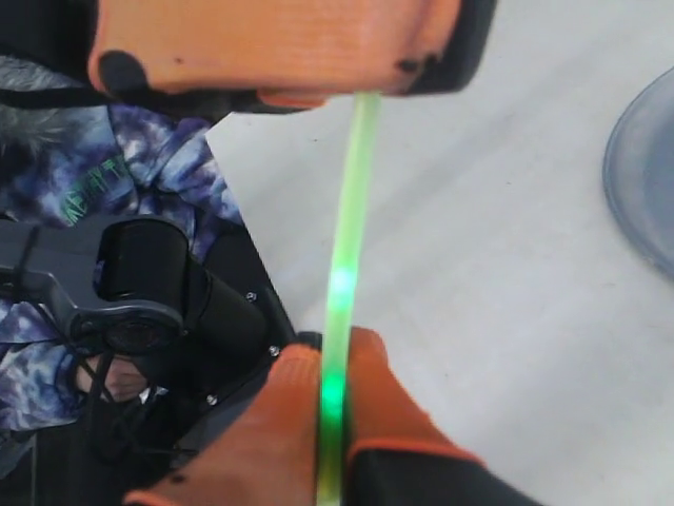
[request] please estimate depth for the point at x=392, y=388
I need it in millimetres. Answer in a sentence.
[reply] The point at x=392, y=388 has a depth from the camera of 90 millimetres.
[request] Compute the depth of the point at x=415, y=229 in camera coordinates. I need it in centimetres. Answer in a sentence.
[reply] Seen from the camera, the point at x=415, y=229 lies at a depth of 49.4 centimetres.
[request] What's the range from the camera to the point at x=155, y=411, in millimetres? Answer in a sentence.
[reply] The distance from the camera to the point at x=155, y=411 is 476 millimetres.
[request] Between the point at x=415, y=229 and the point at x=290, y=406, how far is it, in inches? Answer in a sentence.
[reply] The actual distance between the point at x=290, y=406 and the point at x=415, y=229 is close to 16.6 inches.
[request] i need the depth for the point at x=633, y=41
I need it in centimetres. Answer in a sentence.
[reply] The point at x=633, y=41 lies at roughly 48.9 centimetres from the camera.
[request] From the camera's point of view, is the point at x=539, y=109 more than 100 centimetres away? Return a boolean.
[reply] false
